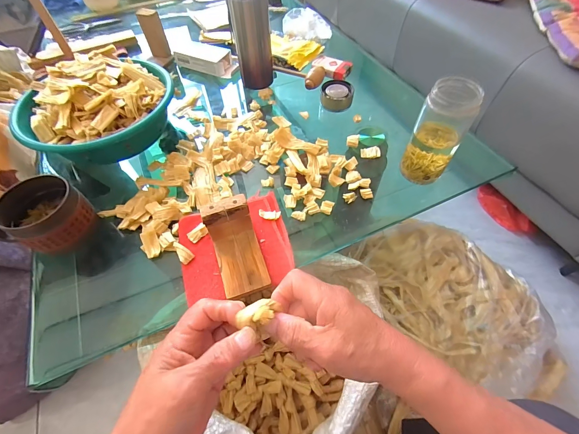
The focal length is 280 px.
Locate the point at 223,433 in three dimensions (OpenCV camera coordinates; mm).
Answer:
(-76, 251, 330)

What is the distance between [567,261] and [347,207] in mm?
683

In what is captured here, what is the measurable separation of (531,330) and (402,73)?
88.2 cm

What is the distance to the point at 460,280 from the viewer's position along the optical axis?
70.7 centimetres

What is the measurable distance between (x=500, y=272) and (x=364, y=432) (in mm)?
501

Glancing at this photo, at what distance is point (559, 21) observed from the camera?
26.64 inches

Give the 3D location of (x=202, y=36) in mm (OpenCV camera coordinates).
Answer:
(-235, -487, 770)

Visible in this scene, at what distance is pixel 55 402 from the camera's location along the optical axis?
2.235 feet

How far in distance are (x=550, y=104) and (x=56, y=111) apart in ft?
3.304

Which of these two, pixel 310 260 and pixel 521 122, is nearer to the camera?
pixel 310 260

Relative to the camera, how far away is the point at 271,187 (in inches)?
19.19

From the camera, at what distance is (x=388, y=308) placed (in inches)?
25.96

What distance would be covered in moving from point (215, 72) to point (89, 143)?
36.1 cm

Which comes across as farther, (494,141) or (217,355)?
(494,141)

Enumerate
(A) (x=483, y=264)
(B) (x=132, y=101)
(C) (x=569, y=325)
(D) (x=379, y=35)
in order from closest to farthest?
(B) (x=132, y=101) < (A) (x=483, y=264) < (C) (x=569, y=325) < (D) (x=379, y=35)

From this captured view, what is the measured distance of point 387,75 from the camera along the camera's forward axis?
1.083 meters

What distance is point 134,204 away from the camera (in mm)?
458

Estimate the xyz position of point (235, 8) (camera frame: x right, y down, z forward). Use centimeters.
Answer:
(-10.1, -38.9, 53.2)

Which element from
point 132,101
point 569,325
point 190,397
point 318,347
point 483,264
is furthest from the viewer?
point 569,325

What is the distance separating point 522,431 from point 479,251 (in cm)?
62.5

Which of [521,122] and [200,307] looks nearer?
[200,307]

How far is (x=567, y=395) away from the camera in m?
0.620

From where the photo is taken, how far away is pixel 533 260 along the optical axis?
85.3 cm
